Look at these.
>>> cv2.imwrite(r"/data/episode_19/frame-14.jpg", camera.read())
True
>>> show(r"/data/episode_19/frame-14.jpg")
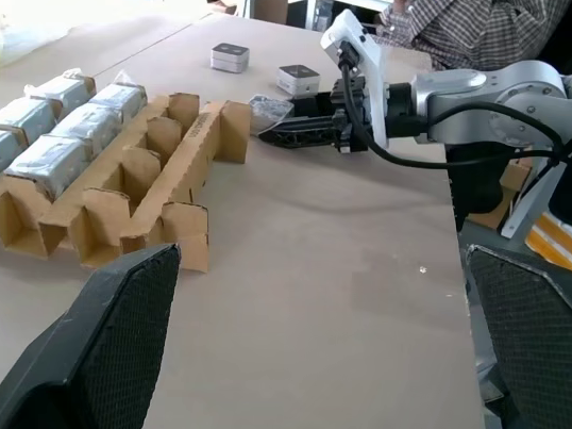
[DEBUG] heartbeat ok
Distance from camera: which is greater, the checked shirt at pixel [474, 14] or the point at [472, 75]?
That would be the checked shirt at pixel [474, 14].
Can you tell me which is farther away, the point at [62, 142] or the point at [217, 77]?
The point at [217, 77] is the more distant one.
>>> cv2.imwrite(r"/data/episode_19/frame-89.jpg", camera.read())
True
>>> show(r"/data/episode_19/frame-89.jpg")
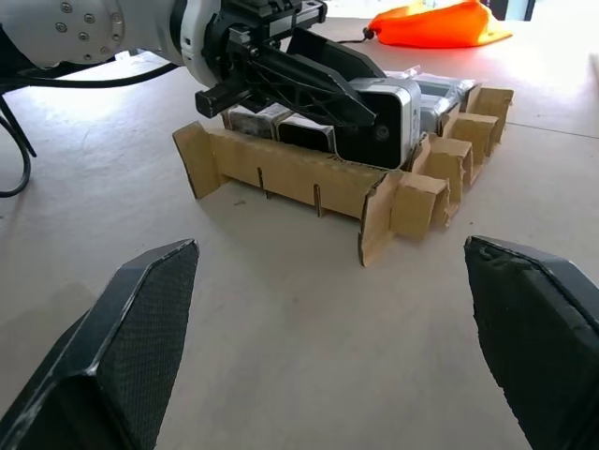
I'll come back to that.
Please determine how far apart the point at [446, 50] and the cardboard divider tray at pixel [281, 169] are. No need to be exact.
Looks like 41 cm.
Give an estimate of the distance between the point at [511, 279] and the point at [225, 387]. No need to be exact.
11 cm or so.
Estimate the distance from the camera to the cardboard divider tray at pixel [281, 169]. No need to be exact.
24 cm from the camera.
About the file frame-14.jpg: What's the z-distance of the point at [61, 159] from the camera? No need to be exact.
It's 24 cm away.
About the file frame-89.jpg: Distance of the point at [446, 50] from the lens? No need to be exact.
51 cm, roughly.
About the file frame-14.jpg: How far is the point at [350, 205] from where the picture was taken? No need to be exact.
About 32 cm.
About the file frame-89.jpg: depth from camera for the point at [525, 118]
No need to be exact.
About 31 cm from the camera.
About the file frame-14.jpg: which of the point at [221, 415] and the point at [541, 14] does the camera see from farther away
My answer is the point at [541, 14].
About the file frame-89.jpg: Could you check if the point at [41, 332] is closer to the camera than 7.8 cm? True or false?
false
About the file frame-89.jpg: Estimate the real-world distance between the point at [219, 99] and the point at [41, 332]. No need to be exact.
It comes to 15 cm.
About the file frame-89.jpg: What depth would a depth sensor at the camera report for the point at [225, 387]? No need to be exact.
It's about 14 cm away.
